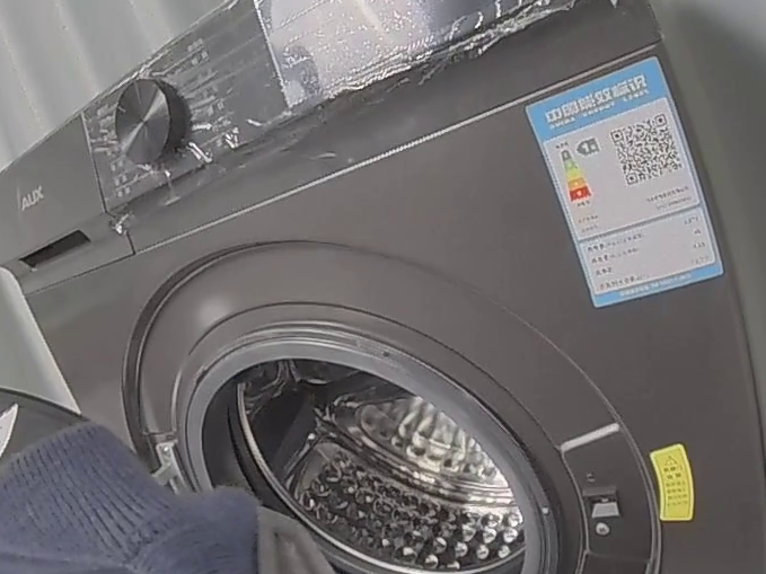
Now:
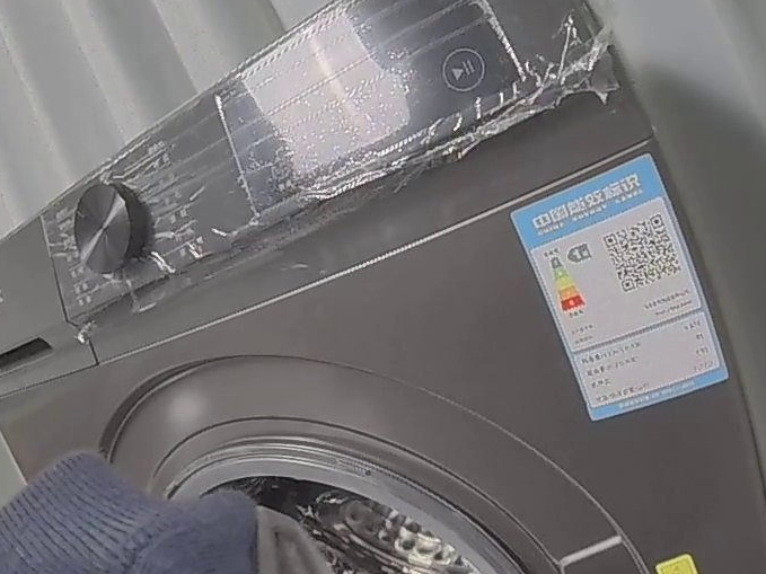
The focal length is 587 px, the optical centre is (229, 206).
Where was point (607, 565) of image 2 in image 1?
[605, 452]
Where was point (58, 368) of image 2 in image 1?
[95, 259]
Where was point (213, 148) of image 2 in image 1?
[250, 44]
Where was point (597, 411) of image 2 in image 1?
[600, 297]
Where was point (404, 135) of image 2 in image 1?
[429, 32]
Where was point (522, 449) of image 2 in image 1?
[529, 333]
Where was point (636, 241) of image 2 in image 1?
[641, 138]
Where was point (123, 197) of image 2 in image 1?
[163, 92]
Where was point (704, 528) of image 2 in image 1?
[697, 424]
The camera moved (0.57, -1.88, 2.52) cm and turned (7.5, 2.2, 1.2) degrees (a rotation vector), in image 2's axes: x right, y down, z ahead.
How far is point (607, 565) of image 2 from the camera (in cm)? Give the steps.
Same point in image 1: (605, 452)
Lens distortion: too large to triangulate
Estimated depth ≈ 25.2 cm
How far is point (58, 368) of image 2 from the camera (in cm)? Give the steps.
Same point in image 1: (95, 259)
Lens distortion: too large to triangulate
Estimated depth ≈ 45.5 cm
